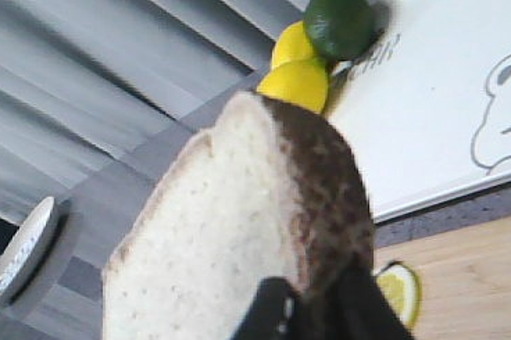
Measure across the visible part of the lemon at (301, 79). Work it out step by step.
Real size ≈ 5.3 cm
Edge pixels: (272, 70), (327, 88)
Size in the image = √((327 − 272)² + (88 − 70)²) = 58 px
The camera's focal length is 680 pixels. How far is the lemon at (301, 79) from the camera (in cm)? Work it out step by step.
Distance from the camera = focal length × real size / size in the image = 680 × 5.3 / 58 = 62.1 cm
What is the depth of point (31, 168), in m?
1.310
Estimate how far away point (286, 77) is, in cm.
61.2
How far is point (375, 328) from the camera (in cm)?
9.2
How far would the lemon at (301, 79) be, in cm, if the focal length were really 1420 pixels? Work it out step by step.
Distance from the camera = focal length × real size / size in the image = 1420 × 5.3 / 58 = 129.8 cm
